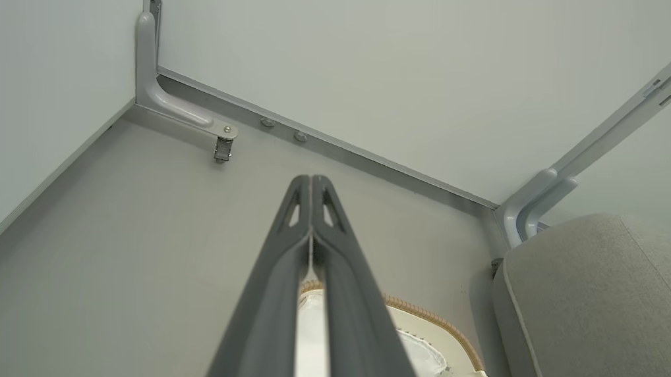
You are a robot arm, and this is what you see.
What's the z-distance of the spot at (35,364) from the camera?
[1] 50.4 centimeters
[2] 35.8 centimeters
2
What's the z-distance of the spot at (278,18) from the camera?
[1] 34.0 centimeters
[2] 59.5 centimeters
2
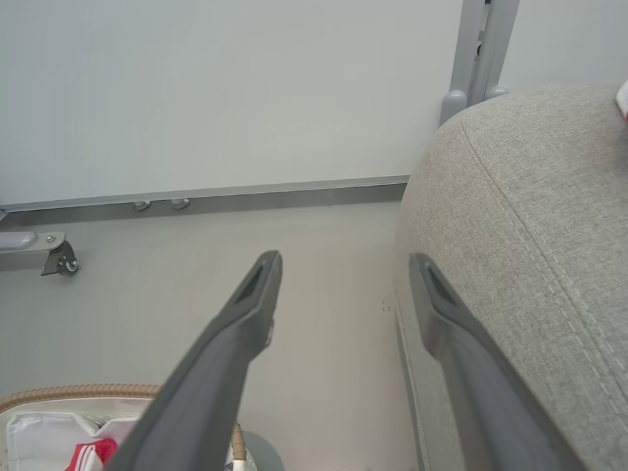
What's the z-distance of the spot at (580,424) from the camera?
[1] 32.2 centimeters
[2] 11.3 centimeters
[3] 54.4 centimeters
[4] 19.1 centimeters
2
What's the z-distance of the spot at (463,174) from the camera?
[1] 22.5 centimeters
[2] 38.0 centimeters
1
